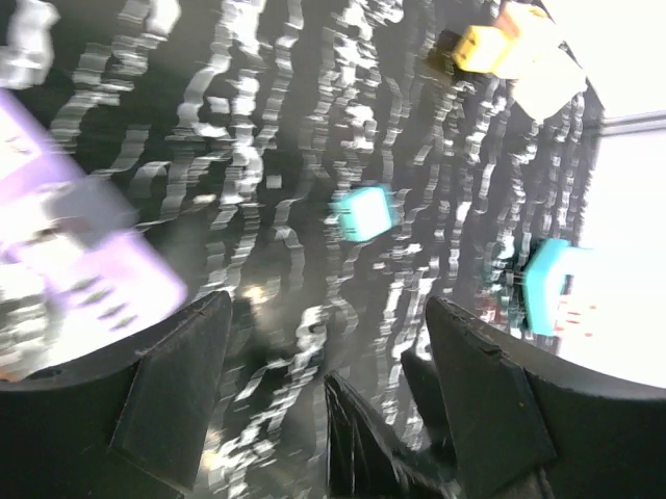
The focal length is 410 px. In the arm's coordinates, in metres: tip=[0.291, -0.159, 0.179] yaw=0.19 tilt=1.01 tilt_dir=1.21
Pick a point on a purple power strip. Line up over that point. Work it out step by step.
Purple power strip: pixel (111, 283)
Going straight down, the gripper lands at: (173, 266)
Gap right in the image ≈ -0.044 m
Gap up in the image ≈ -0.004 m
Image right, in the arm's axes = (cos(yaw), sin(yaw)) = (cos(0.19), sin(0.19)) = (0.982, 0.189)
Image up, in the arm's axes = (-sin(yaw), cos(yaw)) = (-0.189, 0.982)
Move = gap right × image right + gap up × image up = -0.044 × (0.982, 0.189) + (-0.004) × (-0.189, 0.982) = (-0.042, -0.012) m
Goal = tip + move = (0.291, -0.159) + (-0.042, -0.012) = (0.249, -0.171) m
Length of the move = √((-0.042)² + (-0.012)²) = 0.044 m
Lined up before the move (within 0.02 m)? 0.044 ≥ 0.02, so no
